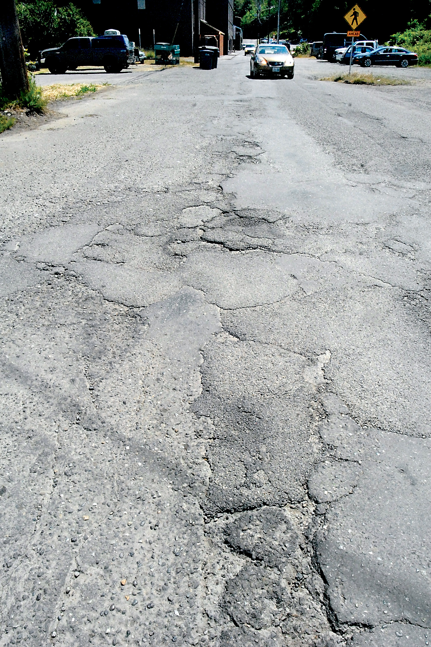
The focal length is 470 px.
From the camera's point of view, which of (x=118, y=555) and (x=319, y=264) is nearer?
(x=118, y=555)

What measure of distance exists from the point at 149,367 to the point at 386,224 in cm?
358

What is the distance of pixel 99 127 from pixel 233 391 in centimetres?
893

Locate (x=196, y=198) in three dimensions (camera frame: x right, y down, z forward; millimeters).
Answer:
(-233, -1568, 5852)

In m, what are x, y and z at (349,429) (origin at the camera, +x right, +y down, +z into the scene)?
(0.75, 0.60, 2.63)

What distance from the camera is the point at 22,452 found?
2.49 metres

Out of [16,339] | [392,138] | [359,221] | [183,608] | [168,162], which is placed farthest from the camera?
[392,138]

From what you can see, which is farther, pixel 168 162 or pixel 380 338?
pixel 168 162

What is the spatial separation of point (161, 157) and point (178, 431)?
6.16 m

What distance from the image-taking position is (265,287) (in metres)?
4.03

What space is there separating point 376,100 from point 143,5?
2583 centimetres

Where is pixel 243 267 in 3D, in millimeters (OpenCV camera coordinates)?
(259, -521, 4344)

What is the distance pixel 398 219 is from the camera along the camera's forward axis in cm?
547

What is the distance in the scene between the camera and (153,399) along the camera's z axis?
2.84m

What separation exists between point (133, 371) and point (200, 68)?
3209 centimetres

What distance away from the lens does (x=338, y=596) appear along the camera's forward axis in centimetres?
187

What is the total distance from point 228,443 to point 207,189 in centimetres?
438

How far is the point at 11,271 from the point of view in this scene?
4184 mm

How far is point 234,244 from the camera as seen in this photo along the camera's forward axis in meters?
4.76

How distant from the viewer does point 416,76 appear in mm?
26094

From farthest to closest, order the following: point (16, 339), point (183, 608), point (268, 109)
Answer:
point (268, 109)
point (16, 339)
point (183, 608)

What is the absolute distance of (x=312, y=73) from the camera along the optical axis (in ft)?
88.9

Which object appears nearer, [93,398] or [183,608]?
[183,608]
